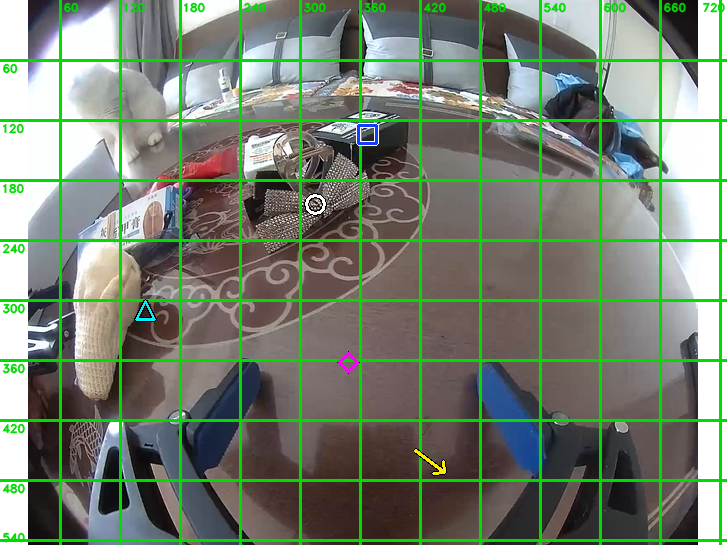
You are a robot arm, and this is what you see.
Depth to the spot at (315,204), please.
15.4 cm
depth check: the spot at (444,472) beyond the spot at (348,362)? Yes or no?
no
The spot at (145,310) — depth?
13.0 cm
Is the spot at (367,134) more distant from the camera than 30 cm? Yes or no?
no
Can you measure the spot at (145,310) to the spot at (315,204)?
14.1 cm
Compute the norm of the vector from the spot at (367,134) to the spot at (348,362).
18.3 cm
